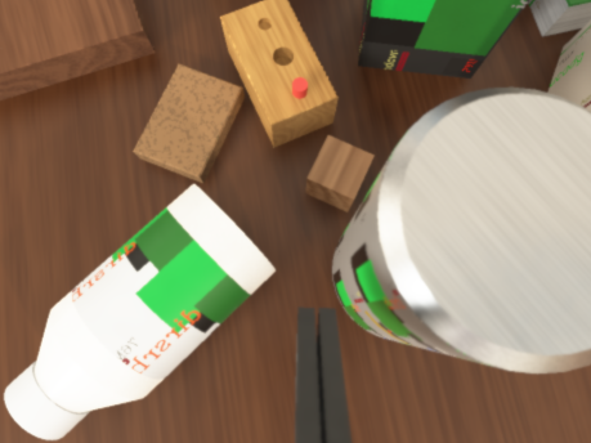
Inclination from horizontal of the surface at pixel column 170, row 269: 3°
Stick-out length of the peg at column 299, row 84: 0.7 centimeters
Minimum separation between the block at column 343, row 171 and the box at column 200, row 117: 5.1 centimeters
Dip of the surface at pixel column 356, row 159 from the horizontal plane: 0°
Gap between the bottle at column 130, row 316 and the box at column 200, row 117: 1.4 centimeters
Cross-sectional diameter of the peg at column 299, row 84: 0.7 centimeters
